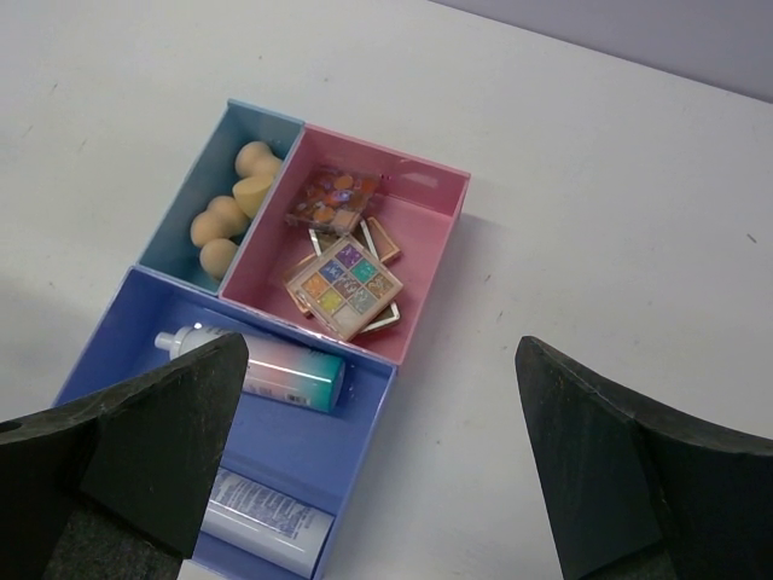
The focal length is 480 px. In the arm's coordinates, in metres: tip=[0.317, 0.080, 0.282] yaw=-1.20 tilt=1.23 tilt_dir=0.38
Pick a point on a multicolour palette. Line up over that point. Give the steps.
Multicolour palette: pixel (344, 286)
Spot straight below the gripper: (398, 420)
Offset right in the picture ≈ -0.045 m
Offset up in the picture ≈ 0.104 m
Picture right, in the arm's axes = (cos(yaw), sin(yaw)) = (cos(-1.20), sin(-1.20)) = (0.362, -0.932)
Picture up, in the arm's axes = (-sin(yaw), cos(yaw)) = (0.932, 0.362)
Move = offset right * picture right + offset up * picture up = -0.045 * (0.362, -0.932) + 0.104 * (0.932, 0.362) = (0.081, 0.080) m
Goal = tip + move = (0.317, 0.080) + (0.081, 0.080) = (0.398, 0.160) m
Length of the move = sqrt(0.081^2 + 0.080^2) = 0.114 m
Already lined up (within 0.02 m)? 0.114 >= 0.02, so no
